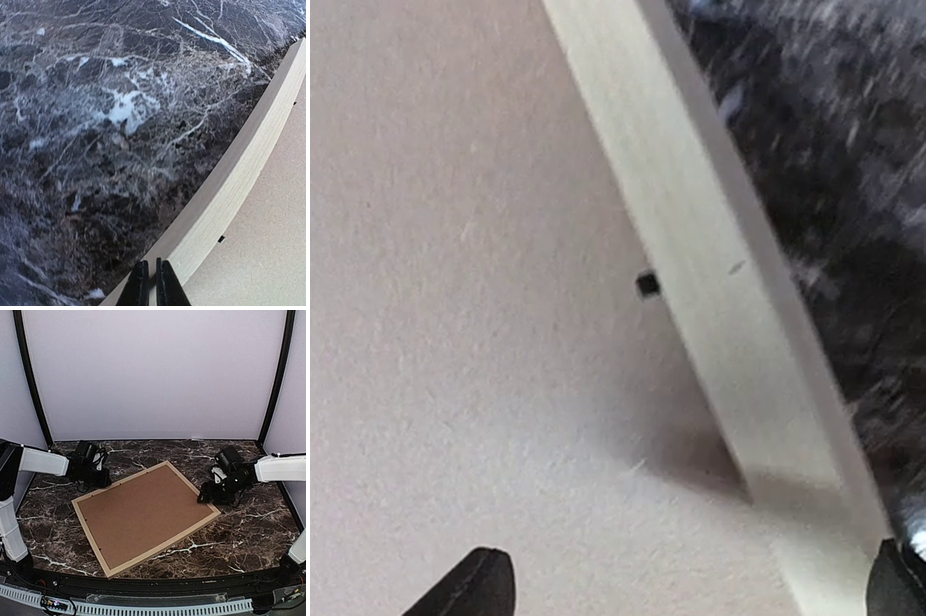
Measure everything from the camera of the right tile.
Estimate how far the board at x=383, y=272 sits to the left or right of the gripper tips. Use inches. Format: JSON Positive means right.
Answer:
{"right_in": -3.7}
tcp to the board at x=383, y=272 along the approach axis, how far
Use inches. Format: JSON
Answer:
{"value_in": 3.2}
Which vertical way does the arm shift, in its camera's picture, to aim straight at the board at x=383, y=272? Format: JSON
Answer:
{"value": "up"}
